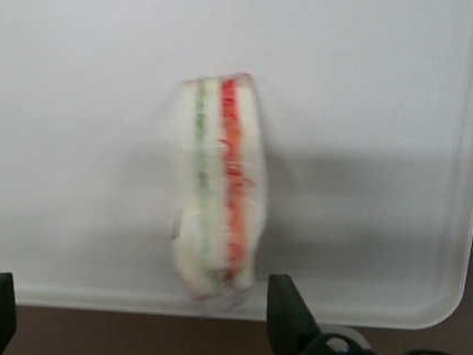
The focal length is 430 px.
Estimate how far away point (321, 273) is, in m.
0.323
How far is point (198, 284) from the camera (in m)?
0.265
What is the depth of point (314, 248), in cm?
32.0
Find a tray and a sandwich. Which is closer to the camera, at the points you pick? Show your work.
Tray: at (39, 90), depth ≈ 31.3 cm
Sandwich: at (218, 191), depth ≈ 27.2 cm
Compare the depths: 27.2 < 31.3
Answer: sandwich
